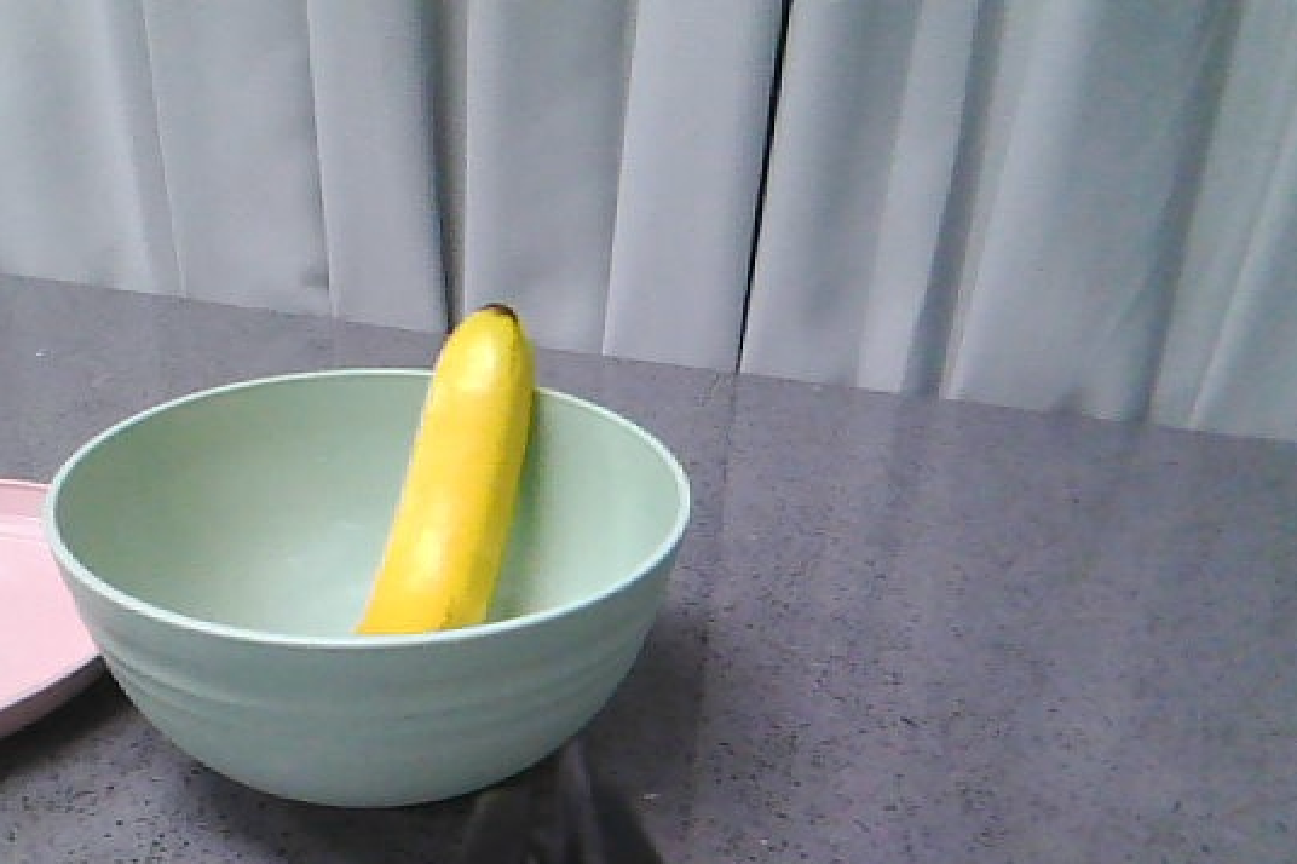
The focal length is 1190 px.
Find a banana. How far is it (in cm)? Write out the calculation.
Position in the image: (439, 567)
Opposite edges: (408, 462), (515, 493)
Apparent span = sqrt((515 - 408)^2 + (493 - 462)^2) = 111 px
Actual span ≈ 3.9 cm
Depth = focal length * actual span / apparent span = 1190 * 3.9 / 111 = 41.8 cm
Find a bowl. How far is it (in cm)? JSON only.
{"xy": [218, 521], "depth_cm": 44.3}
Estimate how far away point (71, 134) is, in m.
0.830
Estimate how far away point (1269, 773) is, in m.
0.421
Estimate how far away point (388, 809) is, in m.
0.386
